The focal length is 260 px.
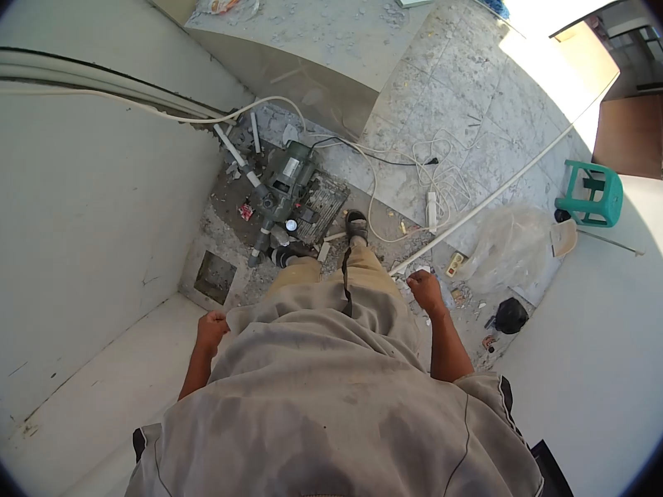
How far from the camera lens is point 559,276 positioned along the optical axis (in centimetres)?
130.4

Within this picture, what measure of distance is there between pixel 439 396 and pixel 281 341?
0.205 meters

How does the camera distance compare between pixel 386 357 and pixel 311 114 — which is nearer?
pixel 386 357

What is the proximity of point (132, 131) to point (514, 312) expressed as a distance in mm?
2120

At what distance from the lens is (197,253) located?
1.406 metres

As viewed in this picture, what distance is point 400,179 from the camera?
1.246 meters

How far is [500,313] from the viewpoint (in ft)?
4.372

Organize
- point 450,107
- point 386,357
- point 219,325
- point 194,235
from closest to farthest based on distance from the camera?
point 386,357, point 219,325, point 450,107, point 194,235

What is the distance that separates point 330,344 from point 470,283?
1.274 meters

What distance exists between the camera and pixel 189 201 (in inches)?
43.52

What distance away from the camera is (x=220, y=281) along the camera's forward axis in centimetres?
162.4

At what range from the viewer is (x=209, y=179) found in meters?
1.191

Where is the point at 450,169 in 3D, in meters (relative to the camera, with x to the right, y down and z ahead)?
(0.634, -0.411, 1.202)

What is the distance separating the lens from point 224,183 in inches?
50.57

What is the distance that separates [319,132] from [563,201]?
5.448ft

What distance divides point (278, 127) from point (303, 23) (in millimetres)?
811

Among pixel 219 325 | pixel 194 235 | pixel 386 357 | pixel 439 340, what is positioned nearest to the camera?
pixel 386 357

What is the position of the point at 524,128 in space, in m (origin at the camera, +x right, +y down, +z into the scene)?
(1.203, -0.720, 1.105)

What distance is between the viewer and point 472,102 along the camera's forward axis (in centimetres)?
110.4

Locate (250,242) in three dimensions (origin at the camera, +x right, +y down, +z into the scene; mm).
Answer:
(-447, -31, 1362)

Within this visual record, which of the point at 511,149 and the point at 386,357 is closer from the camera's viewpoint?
the point at 386,357

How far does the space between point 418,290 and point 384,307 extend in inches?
7.64

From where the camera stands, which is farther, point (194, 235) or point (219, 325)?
point (194, 235)
